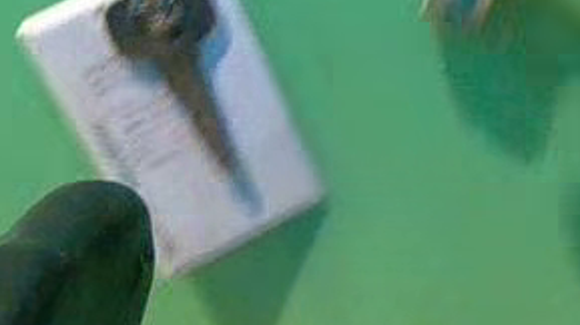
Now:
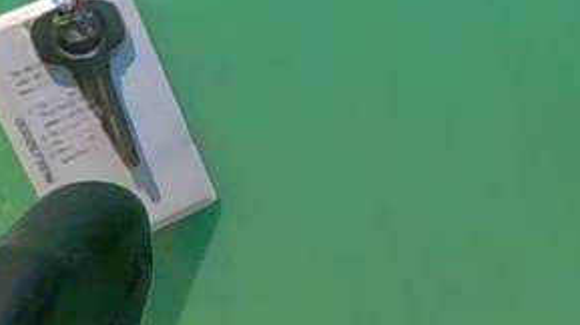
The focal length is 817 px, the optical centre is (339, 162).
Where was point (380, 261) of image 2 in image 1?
[509, 259]
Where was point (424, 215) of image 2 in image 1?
[564, 210]
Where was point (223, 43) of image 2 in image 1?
[336, 21]
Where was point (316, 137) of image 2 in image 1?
[443, 127]
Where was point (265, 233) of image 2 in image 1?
[380, 232]
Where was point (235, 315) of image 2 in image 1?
[343, 317]
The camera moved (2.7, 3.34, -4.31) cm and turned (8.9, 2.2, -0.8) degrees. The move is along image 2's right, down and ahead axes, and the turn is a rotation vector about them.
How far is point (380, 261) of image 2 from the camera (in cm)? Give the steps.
Match in image 1: (509, 259)
Lens distortion: small
With the camera's turn undone = (509, 259) rotated by (-8.9, -2.2, 0.8) degrees = (479, 392)
Parallax in y = 392 - 261 = 131 px
Pixels from centre = 392 - 162 = 230 px
Depth = (focal length * move down - pixels from centre * move ahead) / parallax = (817 * 3.34 - 230 * (-4.31)) / 131 = (2728.78 - (-991.3)) / 131 = 3720.08 / 131 = 28.4 cm
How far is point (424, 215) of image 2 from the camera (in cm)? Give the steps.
Match in image 1: (564, 210)
Lens distortion: small
With the camera's turn undone = (564, 210) rotated by (-8.9, -2.2, 0.8) degrees = (533, 341)
Parallax in y = 341 - 215 = 126 px
Pixels from centre = 341 - 162 = 179 px
Depth = (focal length * move down - pixels from centre * move ahead) / parallax = (817 * 3.34 - 179 * (-4.31)) / 126 = (2728.78 - (-771.49)) / 126 = 3500.27 / 126 = 27.8 cm
